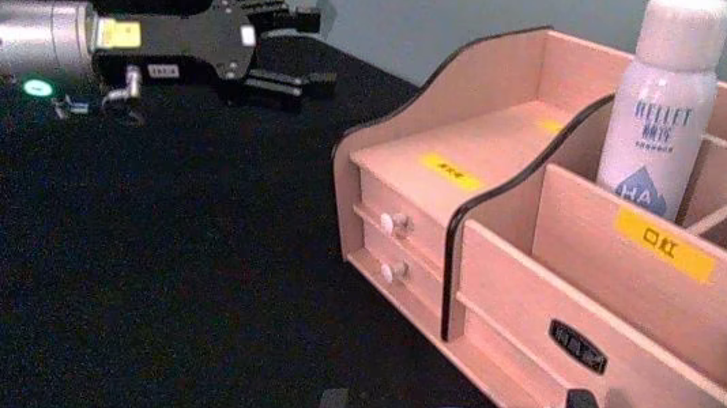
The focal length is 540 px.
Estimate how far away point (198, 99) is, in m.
0.619
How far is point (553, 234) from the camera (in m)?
0.299
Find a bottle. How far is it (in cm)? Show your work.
Location: (663, 101)
Opposite edges: (621, 83), (710, 113)
Apparent size = √((710 − 621)² + (113 − 83)²) = 94 px
Actual size ≈ 4.1 cm
Distance from the camera = focal length × actual size / apparent size = 540 × 4.1 / 94 = 23.6 cm
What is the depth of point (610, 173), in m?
0.270
